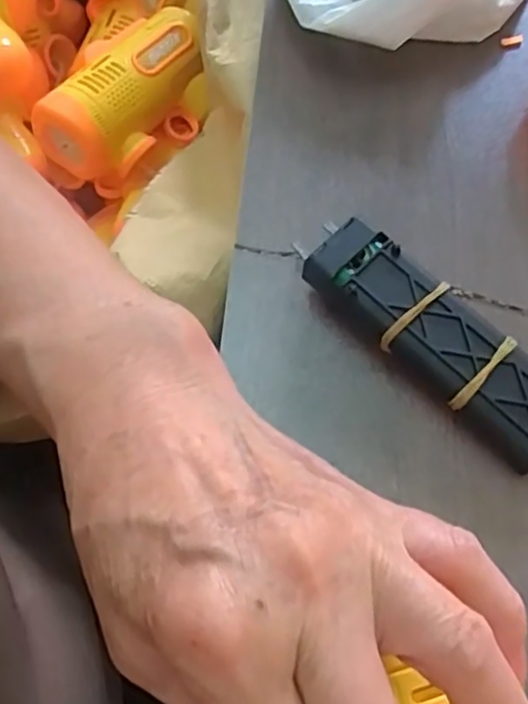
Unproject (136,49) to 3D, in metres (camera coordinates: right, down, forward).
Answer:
(-0.084, -0.200, 0.434)

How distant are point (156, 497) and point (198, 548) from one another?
0.76 inches

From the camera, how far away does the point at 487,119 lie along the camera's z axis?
12.33 inches

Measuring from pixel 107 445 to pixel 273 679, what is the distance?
0.070m

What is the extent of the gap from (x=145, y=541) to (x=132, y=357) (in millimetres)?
54

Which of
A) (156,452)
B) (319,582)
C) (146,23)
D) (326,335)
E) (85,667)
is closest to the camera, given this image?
(319,582)

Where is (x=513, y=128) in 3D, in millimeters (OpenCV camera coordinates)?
(118, -105, 312)

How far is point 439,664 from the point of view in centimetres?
15.1

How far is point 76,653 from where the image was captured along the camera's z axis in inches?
11.97

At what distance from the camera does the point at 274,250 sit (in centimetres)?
28.9

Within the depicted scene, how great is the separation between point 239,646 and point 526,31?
0.328m

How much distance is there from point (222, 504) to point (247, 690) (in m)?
0.038

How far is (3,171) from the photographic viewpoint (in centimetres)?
24.3

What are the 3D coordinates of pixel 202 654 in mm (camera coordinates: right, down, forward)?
(-12, 60, 142)

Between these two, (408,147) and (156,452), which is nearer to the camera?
(156,452)

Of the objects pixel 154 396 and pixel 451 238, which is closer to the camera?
pixel 154 396

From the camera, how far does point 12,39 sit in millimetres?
426

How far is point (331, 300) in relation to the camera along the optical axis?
0.272m

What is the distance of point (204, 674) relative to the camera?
14.3 cm

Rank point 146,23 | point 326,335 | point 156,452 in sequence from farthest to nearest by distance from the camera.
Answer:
point 146,23 → point 326,335 → point 156,452

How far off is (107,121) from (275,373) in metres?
0.238

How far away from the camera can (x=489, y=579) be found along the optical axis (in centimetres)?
17.2

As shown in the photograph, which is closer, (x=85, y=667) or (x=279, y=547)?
(x=279, y=547)
